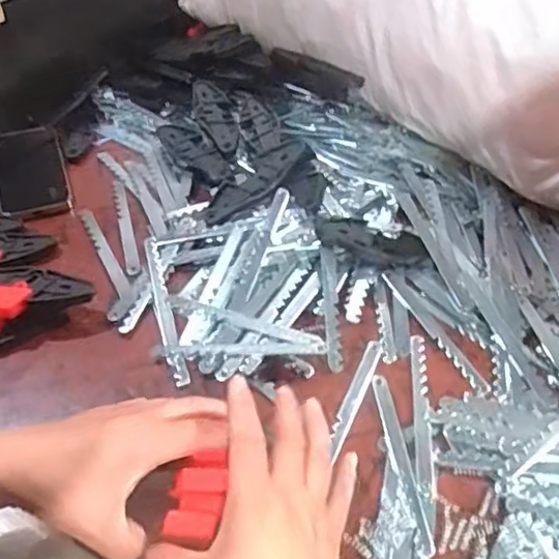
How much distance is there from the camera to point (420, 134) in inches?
29.26

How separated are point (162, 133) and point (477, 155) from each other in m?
0.358

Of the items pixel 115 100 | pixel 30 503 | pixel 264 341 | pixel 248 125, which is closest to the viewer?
pixel 30 503

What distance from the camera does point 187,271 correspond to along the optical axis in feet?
2.050

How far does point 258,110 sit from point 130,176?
163mm

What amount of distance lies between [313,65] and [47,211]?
333 millimetres

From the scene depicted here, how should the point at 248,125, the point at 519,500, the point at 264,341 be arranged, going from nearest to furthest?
the point at 519,500 → the point at 264,341 → the point at 248,125

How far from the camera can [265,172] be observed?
0.672 m

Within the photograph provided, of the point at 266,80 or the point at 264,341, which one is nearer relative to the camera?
the point at 264,341

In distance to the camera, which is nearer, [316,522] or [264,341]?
[316,522]

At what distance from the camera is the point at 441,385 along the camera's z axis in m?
0.541

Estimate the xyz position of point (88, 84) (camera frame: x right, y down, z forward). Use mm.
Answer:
(-237, -242, 822)

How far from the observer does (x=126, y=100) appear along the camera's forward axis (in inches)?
31.86

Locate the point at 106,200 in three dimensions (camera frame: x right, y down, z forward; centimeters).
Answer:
(-18.4, -8.5, 71.0)

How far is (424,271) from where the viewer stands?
0.622 metres

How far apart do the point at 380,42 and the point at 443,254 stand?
0.259 m

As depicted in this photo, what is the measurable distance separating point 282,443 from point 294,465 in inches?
0.60

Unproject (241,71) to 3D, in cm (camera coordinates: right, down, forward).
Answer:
(-4.5, -24.8, 78.4)

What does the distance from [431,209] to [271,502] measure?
1.285ft

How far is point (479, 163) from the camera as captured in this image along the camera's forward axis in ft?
2.248

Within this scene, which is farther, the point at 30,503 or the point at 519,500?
the point at 519,500

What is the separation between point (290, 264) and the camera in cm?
61.6

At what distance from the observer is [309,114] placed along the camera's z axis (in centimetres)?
77.3
